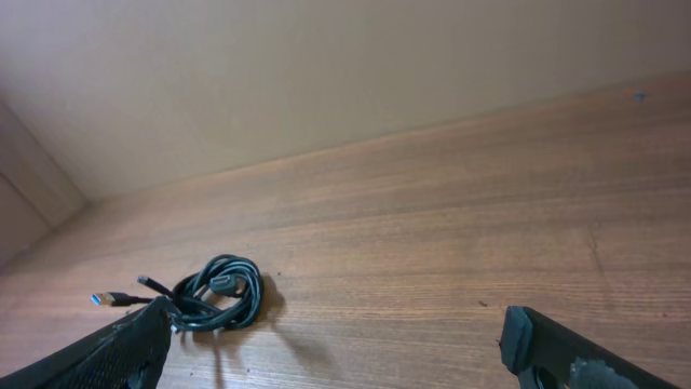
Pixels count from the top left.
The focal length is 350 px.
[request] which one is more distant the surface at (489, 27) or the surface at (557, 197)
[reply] The surface at (489, 27)
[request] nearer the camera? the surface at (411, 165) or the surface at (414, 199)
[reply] The surface at (414, 199)
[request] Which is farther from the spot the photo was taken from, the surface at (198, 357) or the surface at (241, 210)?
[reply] The surface at (241, 210)
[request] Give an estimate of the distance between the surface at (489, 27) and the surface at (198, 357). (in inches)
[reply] 21.8 inches
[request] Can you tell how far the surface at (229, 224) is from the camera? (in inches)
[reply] 22.1 inches
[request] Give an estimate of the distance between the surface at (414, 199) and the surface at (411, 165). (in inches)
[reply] 3.4 inches
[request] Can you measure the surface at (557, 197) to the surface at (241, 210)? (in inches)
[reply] 17.9 inches
